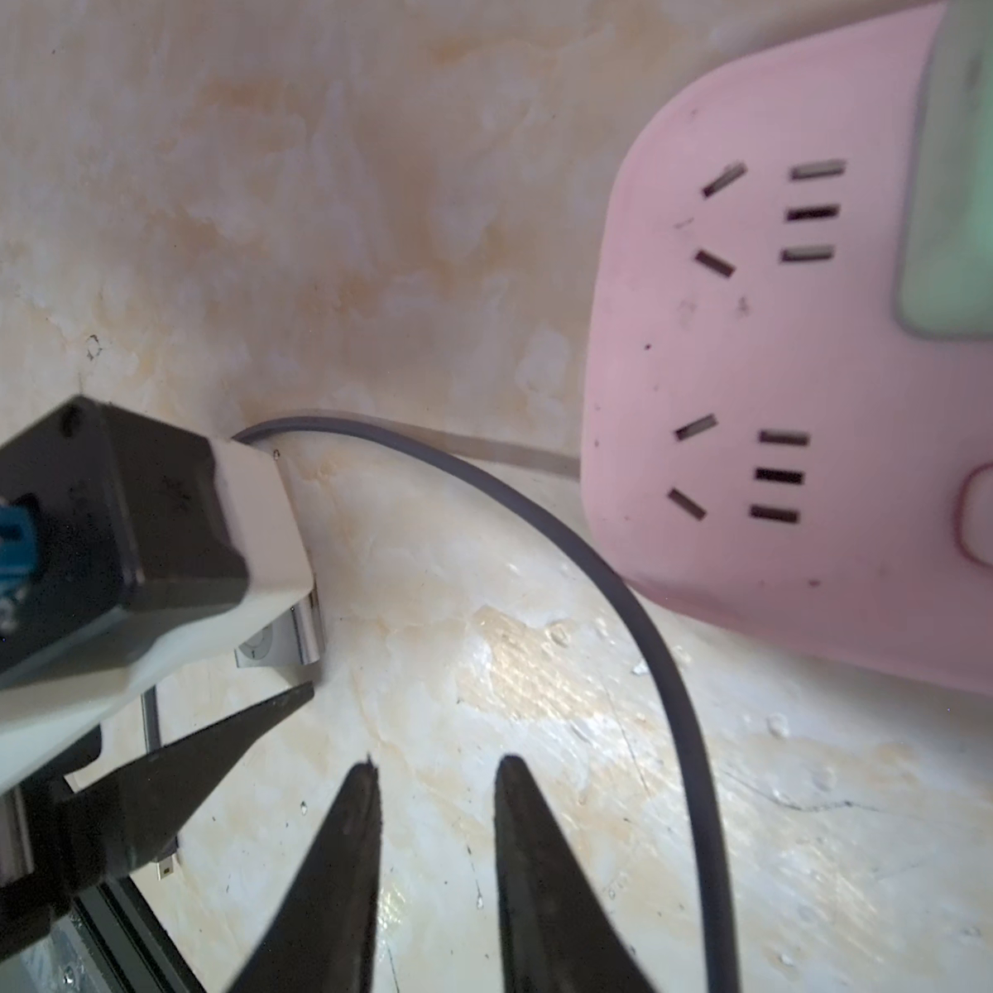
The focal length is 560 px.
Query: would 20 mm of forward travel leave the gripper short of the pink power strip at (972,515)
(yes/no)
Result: no
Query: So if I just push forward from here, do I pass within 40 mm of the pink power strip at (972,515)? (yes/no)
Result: no
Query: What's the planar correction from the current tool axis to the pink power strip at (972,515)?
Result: right by 79 mm, up by 46 mm
